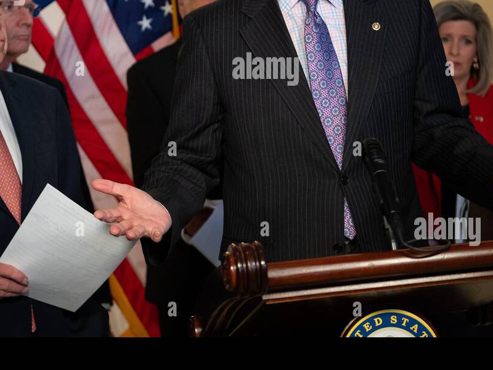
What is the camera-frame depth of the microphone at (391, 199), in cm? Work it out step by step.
Edge pixels: (361, 143), (439, 253)
True span across the line of sight ~ 26.1 cm
Span in the image = sqrt((439 - 361)**2 + (253 - 143)**2) = 135 px
Focal length ~ 910 px
Distance from the camera = focal length * true span / span in the image = 910 * 26.1 / 135 = 175.9 cm
